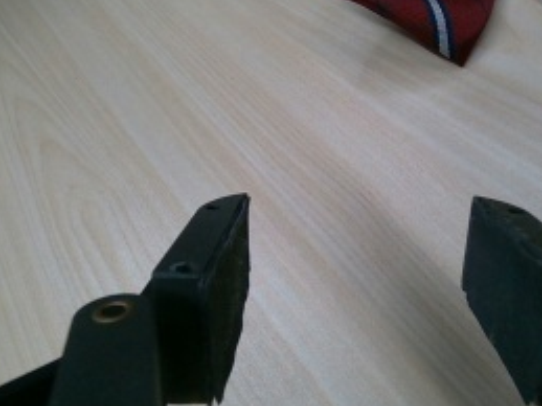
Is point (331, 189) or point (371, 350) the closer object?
point (371, 350)

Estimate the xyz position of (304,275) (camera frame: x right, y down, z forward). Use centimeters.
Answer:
(1.2, 2.5, 15.9)

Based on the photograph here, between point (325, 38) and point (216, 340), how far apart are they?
151 millimetres

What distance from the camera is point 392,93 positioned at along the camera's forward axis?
6.71 inches

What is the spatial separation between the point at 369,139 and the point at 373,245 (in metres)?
0.041

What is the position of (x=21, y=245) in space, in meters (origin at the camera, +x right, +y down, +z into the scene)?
(-0.113, 0.019, 0.218)

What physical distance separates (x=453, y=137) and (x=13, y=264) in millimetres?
196

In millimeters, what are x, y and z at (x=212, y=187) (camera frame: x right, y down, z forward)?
(-23, -6, 188)

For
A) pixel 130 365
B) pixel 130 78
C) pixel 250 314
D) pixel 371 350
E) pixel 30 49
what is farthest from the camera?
pixel 30 49

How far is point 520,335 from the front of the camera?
7.5 cm

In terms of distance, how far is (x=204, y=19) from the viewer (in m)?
0.226

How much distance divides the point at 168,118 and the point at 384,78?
0.322 ft

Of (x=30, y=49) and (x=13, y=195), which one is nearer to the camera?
(x=13, y=195)

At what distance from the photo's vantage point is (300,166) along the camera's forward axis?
17.6cm

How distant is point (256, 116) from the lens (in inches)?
7.57

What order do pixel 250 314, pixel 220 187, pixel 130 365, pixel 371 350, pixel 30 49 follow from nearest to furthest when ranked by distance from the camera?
pixel 130 365 < pixel 371 350 < pixel 250 314 < pixel 220 187 < pixel 30 49

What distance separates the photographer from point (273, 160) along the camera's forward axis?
7.14 inches

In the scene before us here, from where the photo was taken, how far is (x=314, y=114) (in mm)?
181

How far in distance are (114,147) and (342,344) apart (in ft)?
0.457

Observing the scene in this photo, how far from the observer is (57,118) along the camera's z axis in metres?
0.242

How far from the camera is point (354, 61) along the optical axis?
0.182 m

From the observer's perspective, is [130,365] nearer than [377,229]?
Yes

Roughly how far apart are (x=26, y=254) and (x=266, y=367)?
0.129 meters
